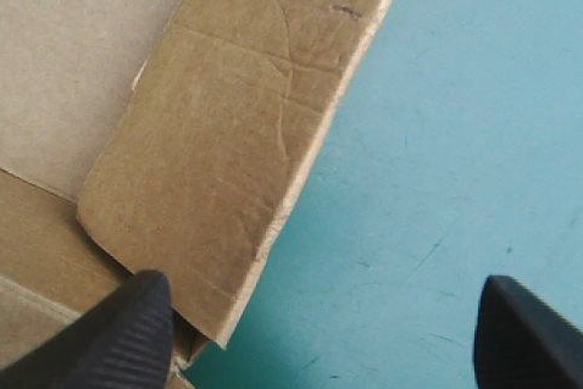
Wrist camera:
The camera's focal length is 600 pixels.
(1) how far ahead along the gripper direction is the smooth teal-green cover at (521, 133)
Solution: It's 189 mm.
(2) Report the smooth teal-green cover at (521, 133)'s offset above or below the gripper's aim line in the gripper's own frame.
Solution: It's 24 mm down in the gripper's frame.
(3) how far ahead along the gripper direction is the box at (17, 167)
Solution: It's 153 mm.
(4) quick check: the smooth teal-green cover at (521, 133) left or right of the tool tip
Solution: Right!
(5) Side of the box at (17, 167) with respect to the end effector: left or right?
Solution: Hmm, left.
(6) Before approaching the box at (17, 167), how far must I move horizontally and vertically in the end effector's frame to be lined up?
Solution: It's 138 mm left and 29 mm down in the gripper's frame.
